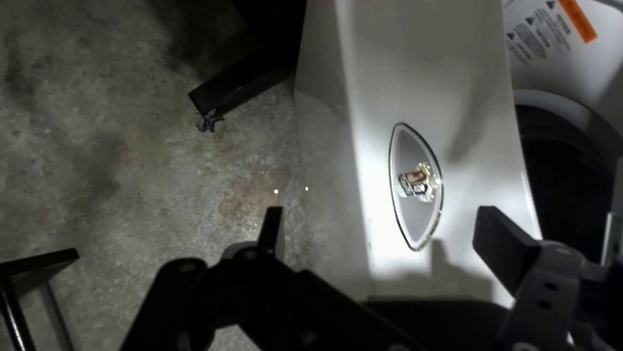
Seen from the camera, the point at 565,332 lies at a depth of 7.6 cm.
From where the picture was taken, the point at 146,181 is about 109.6 cm away.
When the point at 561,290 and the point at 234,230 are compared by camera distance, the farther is the point at 234,230.
